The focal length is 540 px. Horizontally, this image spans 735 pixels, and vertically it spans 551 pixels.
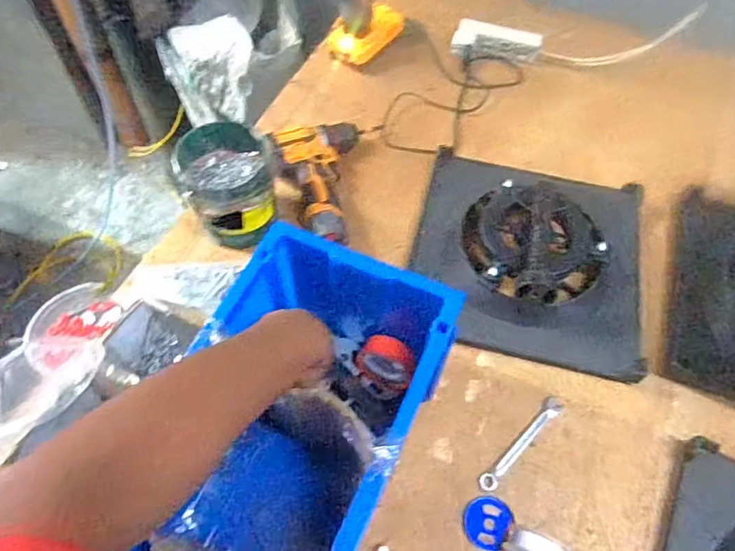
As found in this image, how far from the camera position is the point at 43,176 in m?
1.875

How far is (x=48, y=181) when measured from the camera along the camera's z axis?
73.86 inches

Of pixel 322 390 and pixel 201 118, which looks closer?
pixel 322 390

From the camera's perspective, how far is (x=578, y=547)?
0.547 m

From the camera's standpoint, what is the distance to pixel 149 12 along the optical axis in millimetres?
1174

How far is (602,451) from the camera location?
0.599 meters

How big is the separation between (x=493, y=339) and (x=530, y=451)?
13.7 cm

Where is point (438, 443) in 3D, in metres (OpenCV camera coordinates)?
(0.078, 0.186, 0.598)

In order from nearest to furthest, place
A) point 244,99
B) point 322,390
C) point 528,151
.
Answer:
point 322,390, point 528,151, point 244,99

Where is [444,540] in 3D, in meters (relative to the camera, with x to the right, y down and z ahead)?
(0.078, 0.268, 0.546)

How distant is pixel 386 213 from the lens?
0.768 metres

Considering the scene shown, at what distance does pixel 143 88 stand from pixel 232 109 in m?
0.457

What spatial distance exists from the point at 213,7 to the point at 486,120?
0.756 m

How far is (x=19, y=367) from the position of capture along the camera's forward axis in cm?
52.9

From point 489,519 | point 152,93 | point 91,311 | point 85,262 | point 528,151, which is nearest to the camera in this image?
point 489,519

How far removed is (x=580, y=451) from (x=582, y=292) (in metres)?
0.201

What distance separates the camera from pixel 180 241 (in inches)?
29.44

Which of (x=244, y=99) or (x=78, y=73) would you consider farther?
(x=78, y=73)

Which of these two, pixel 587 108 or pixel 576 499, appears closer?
pixel 576 499

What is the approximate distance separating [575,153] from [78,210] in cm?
165.4

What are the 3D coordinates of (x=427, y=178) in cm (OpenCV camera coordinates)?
(8.9, -14.2, 79.4)

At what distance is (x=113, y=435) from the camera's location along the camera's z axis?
12.91 inches

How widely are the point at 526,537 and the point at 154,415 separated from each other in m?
0.365
